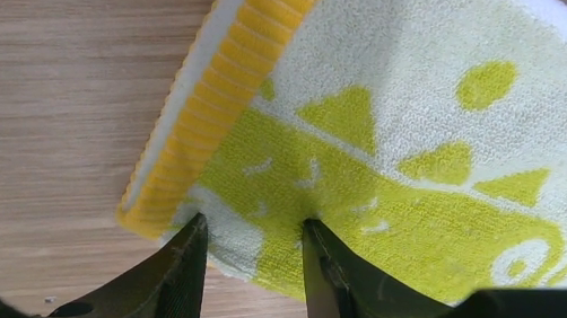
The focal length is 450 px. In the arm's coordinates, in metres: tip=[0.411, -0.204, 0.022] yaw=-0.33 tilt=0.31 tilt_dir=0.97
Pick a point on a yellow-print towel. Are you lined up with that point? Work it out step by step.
Yellow-print towel: pixel (383, 82)
Spot straight below the gripper: (257, 226)
Offset right in the image ≈ 0.034 m
Offset up in the image ≈ 0.051 m
Image right, in the arm's axes = (cos(yaw), sin(yaw)) = (cos(-0.33), sin(-0.33)) = (0.946, -0.324)
Image up, in the arm's axes = (-sin(yaw), cos(yaw)) = (0.324, 0.946)
Move = offset right · image right + offset up · image up = 0.034 · (0.946, -0.324) + 0.051 · (0.324, 0.946) = (0.049, 0.037) m
Goal = tip + move = (0.411, -0.204) + (0.049, 0.037) = (0.460, -0.167) m
Distance to move = √(0.049² + 0.037²) = 0.061 m
Lined up (within 0.02 m)? 0.061 ≥ 0.02, so no
